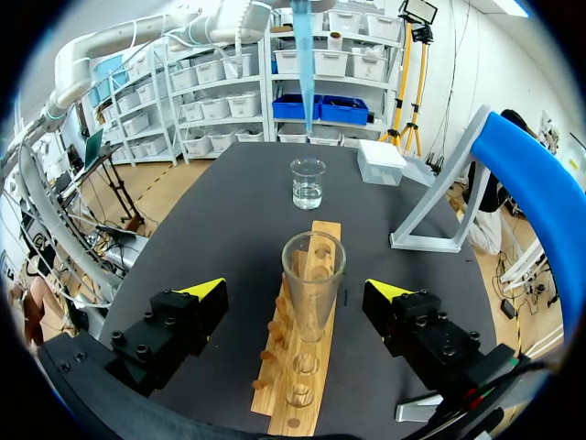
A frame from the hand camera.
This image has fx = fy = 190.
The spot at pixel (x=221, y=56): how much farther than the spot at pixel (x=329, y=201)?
about 1.2 m

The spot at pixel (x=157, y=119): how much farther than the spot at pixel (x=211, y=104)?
about 0.6 m

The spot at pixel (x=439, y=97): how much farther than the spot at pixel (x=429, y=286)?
about 1.2 m

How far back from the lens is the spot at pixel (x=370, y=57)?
about 1.1 m

